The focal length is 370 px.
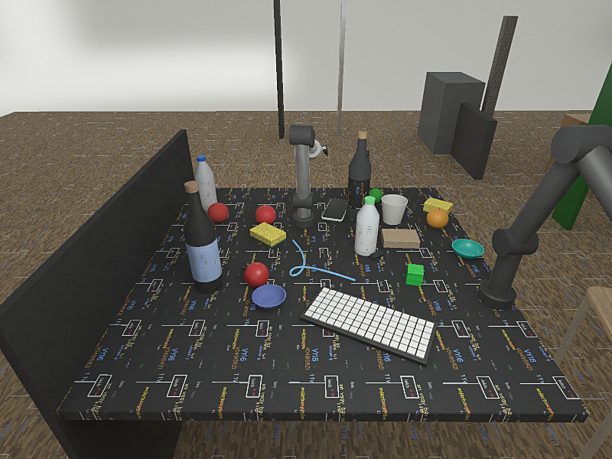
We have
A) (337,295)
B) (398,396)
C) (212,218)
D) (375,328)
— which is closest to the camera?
(398,396)

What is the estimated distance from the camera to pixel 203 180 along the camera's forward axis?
50.75 inches

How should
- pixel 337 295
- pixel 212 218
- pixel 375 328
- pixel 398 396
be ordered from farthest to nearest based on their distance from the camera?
1. pixel 212 218
2. pixel 337 295
3. pixel 375 328
4. pixel 398 396

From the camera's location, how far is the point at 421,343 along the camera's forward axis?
81.2 cm

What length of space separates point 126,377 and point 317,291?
0.479 metres

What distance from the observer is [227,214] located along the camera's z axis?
128.6cm

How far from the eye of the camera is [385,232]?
3.907ft

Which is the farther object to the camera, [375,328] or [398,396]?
[375,328]

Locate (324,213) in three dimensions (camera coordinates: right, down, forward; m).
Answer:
(0.068, -0.057, 1.333)

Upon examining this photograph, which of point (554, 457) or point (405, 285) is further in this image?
point (554, 457)

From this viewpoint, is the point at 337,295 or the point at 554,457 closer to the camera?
the point at 337,295

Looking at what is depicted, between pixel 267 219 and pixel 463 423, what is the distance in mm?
1064

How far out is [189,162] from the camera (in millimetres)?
1469

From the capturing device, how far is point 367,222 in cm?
106.3

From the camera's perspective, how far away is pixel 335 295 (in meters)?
0.946

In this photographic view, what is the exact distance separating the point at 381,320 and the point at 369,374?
0.148 metres

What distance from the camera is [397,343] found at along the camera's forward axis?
31.99 inches

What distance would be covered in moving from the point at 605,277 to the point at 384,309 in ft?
6.466

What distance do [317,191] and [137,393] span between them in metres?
0.991

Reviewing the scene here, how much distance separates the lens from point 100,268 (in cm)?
84.5

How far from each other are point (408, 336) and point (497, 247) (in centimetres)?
29.9

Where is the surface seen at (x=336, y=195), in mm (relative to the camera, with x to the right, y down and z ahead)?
(121, -136, 1479)

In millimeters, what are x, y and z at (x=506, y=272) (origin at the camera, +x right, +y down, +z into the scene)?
(479, 103, 882)
